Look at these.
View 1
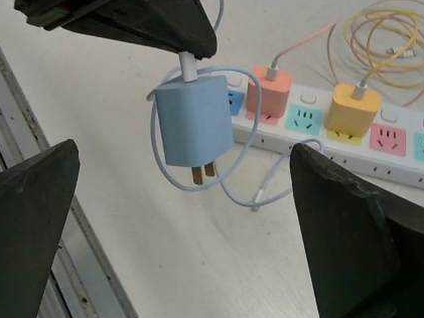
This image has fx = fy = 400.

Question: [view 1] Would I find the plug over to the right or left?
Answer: right

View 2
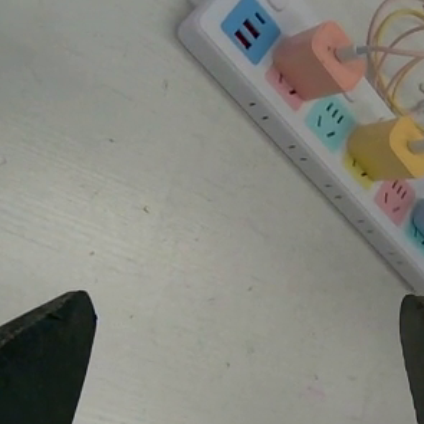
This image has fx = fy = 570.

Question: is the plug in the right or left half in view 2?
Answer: right

